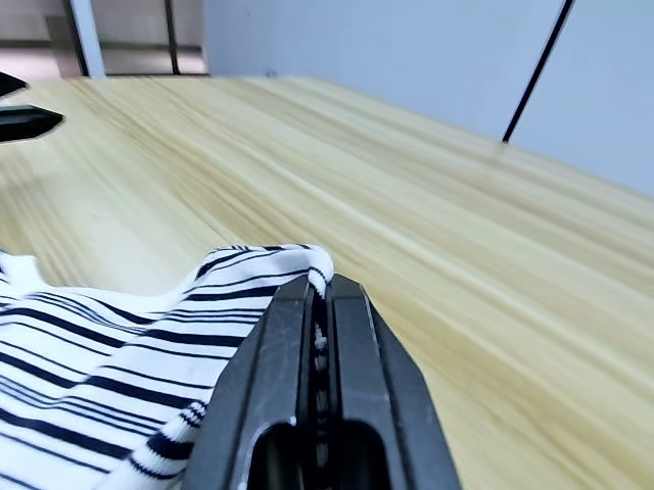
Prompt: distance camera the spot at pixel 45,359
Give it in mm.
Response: About 147 mm from the camera.

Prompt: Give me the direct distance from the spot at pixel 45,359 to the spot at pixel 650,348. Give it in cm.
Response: I get 42.7 cm.

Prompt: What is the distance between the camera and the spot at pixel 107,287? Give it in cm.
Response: 22.7 cm from the camera.

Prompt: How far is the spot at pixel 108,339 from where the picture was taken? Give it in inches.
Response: Maybe 6.2 in.

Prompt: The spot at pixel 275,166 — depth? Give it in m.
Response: It's about 0.454 m away.

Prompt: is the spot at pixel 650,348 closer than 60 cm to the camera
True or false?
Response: true

